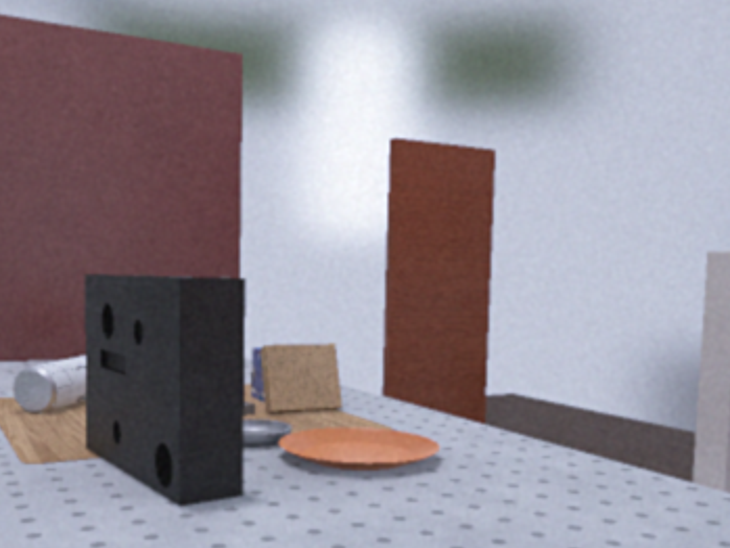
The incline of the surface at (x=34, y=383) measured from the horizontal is 88 deg.
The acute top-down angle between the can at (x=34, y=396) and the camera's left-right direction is 82 deg.
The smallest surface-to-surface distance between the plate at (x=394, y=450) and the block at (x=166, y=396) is 7.6 cm.
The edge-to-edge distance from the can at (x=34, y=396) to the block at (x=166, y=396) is 17.4 cm.
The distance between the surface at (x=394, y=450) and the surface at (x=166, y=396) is 24.5 cm.
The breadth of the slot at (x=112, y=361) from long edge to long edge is 1.6 cm.
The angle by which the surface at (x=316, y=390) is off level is 72 deg.
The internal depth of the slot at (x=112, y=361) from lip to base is 0.7 cm.
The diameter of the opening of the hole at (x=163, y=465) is 3.2 cm.
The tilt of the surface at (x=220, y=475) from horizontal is 90 deg.
